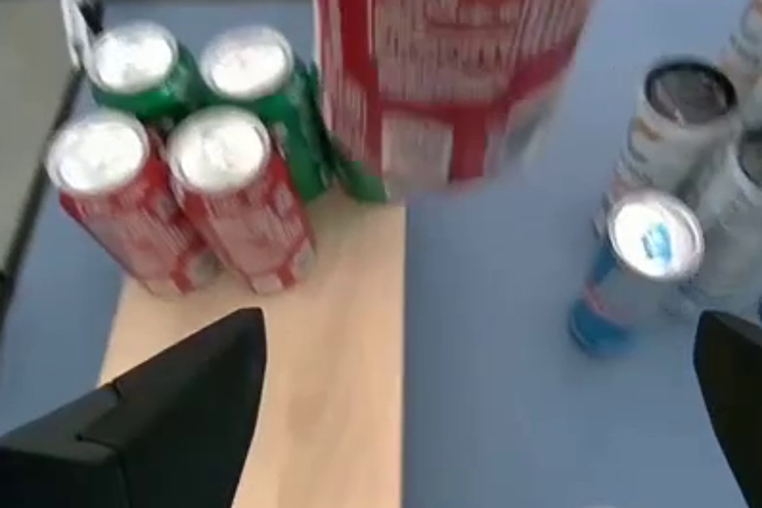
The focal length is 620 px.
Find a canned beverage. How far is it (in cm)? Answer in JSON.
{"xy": [106, 165], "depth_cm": 32.9}
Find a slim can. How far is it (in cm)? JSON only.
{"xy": [684, 121], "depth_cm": 36.2}
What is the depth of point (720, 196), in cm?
36.1
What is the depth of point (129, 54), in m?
0.37
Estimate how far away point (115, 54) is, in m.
0.37
